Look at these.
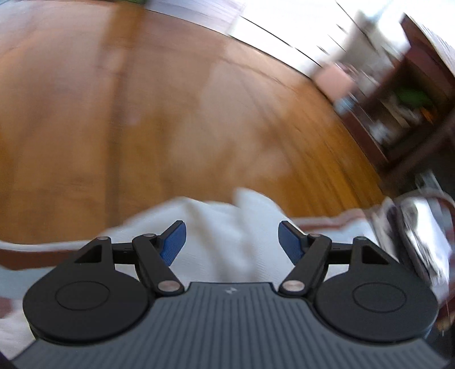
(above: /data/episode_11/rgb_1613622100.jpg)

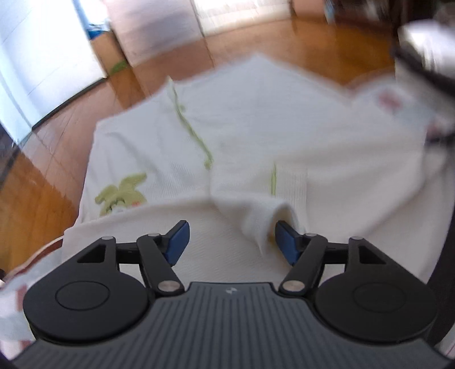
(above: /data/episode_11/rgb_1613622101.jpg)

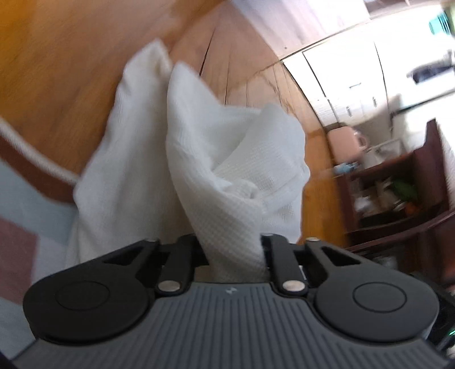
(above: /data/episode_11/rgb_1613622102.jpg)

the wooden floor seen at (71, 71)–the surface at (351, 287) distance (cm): 23.3
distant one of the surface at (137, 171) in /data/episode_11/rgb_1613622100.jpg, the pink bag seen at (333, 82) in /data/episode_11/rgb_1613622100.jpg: pink bag seen at (333, 82) in /data/episode_11/rgb_1613622100.jpg
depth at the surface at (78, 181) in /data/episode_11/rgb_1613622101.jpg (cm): 37.2
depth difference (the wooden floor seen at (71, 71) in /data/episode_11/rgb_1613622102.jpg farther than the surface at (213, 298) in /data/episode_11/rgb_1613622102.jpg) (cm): 6.3
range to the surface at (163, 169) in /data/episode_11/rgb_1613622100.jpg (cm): 24.2
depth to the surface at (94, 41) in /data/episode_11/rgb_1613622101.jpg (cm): 84.1
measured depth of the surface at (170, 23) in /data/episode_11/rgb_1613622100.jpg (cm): 59.6
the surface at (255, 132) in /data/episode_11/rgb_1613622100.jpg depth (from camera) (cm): 39.9
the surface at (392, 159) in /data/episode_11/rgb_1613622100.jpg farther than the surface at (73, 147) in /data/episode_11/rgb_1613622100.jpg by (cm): 60.8
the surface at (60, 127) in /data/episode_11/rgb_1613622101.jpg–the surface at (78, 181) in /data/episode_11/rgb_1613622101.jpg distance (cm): 57.7
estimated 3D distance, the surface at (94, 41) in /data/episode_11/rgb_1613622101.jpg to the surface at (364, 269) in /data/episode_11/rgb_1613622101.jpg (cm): 144.5
